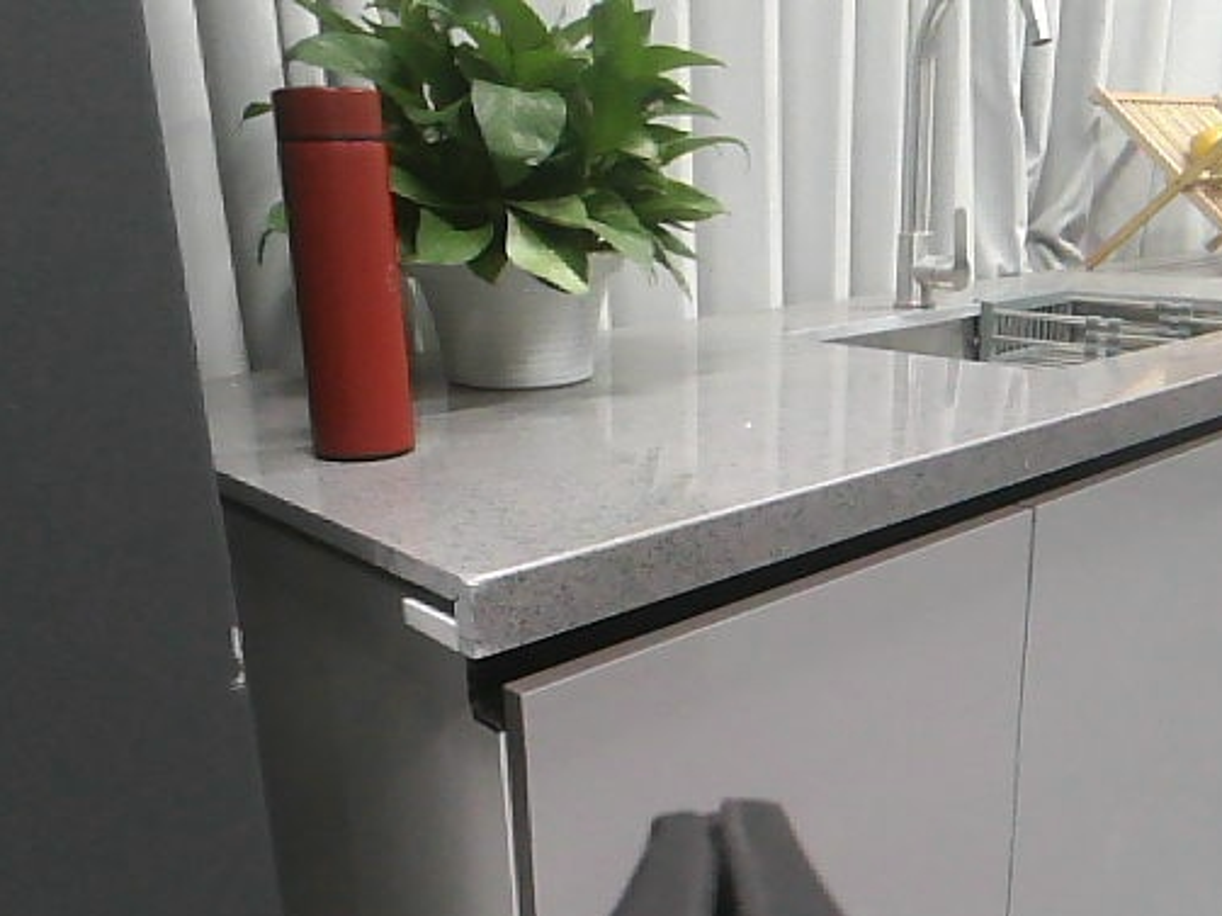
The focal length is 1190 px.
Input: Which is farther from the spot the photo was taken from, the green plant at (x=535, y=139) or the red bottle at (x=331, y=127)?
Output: green plant
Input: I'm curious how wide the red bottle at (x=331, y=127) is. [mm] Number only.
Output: 62
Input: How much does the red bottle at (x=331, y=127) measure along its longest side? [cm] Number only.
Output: 22.8
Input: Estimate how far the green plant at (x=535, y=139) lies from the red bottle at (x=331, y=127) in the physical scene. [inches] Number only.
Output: 7.4
